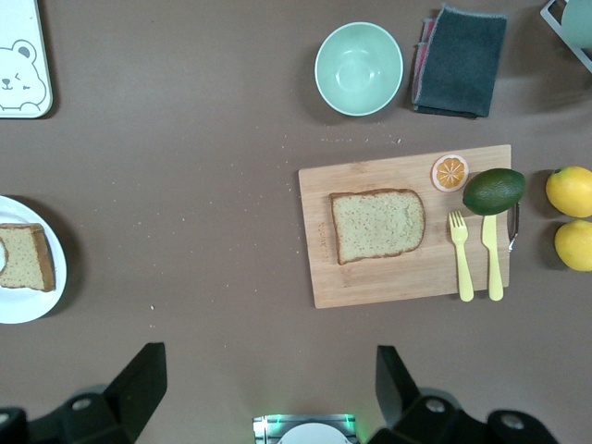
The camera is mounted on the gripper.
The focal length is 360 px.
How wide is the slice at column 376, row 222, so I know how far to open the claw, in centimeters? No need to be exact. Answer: 14
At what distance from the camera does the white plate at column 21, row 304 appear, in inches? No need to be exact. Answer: 24
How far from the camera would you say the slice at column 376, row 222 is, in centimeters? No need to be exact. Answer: 57
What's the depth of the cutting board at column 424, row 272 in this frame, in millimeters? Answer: 593
